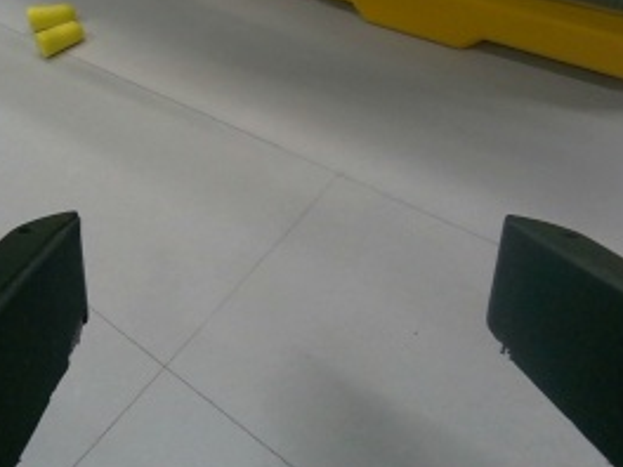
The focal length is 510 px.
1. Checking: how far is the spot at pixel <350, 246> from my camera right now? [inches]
6.9 inches
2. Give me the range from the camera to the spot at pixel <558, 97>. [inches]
8.8 inches
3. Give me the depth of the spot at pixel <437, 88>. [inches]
8.9 inches
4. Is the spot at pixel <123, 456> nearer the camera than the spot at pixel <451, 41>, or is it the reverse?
The spot at pixel <123, 456>
